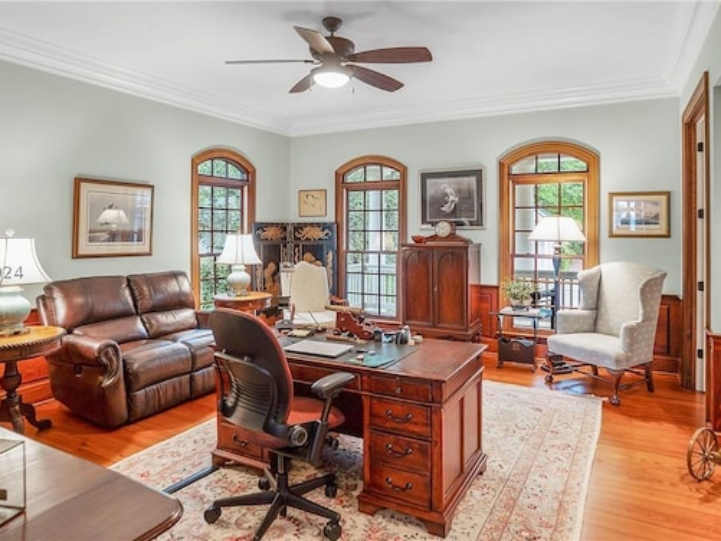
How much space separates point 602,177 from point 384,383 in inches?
155

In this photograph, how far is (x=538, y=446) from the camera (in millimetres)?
3310

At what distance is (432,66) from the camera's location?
459 cm

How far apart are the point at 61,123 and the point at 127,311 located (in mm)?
1727

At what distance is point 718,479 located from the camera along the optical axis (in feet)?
9.36

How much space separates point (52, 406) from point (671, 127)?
6215mm

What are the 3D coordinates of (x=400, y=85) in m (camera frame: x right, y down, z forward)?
(0.32, -1.47, 3.93)

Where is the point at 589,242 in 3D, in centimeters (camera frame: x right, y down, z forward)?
(245, -30, 524)

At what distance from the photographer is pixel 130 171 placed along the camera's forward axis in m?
4.95

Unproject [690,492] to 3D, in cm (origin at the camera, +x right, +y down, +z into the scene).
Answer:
(182, 123, 270)

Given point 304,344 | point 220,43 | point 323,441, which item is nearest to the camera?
point 323,441

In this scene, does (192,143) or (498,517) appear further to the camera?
(192,143)

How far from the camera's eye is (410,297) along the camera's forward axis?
18.4 ft

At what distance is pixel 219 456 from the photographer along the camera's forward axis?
3.03 meters

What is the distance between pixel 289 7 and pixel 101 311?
2.90 meters

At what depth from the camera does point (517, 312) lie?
16.7 ft

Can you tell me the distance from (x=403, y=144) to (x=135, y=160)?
3.09m

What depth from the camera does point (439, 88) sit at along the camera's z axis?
5260mm

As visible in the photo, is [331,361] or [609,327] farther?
[609,327]

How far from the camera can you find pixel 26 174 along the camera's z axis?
412cm

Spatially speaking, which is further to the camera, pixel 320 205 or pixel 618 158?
pixel 320 205

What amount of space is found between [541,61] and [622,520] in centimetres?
367

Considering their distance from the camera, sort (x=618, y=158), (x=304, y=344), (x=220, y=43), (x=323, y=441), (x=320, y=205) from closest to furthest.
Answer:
(x=323, y=441) → (x=304, y=344) → (x=220, y=43) → (x=618, y=158) → (x=320, y=205)
